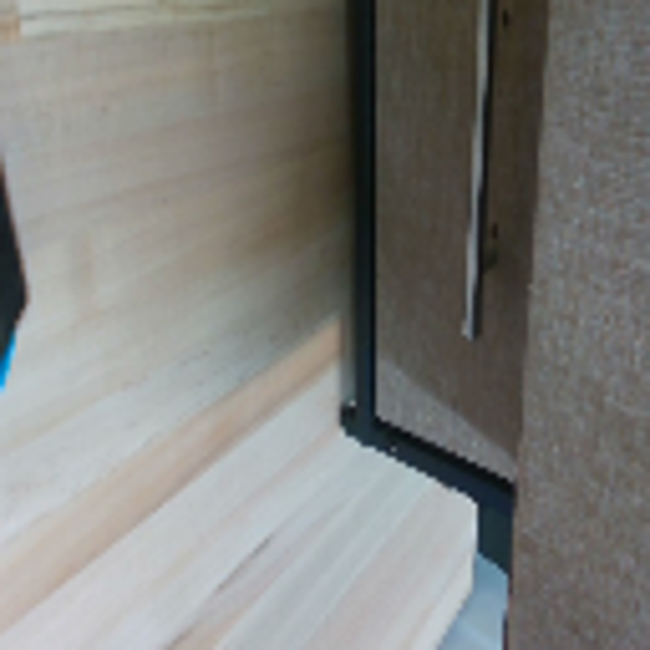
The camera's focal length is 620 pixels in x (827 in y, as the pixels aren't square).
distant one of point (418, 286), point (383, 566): point (383, 566)
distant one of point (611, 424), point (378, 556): point (378, 556)
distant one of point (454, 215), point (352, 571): point (352, 571)
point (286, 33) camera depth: 451 millimeters
